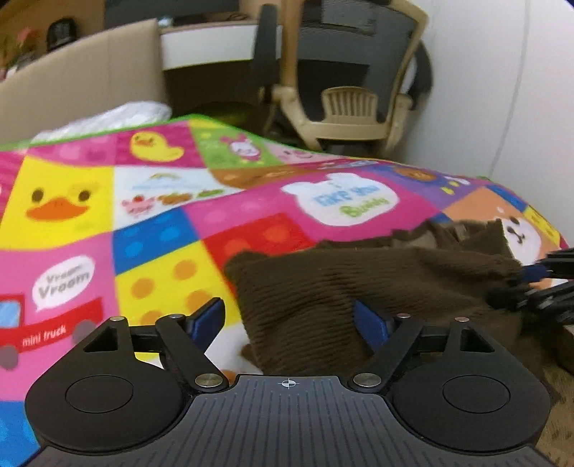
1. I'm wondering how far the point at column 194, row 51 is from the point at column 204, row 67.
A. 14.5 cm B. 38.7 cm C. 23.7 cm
C
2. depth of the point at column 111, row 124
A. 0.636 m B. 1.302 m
A
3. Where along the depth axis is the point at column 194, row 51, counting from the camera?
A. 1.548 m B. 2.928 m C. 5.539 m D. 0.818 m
D
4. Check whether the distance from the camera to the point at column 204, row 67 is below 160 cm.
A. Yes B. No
A
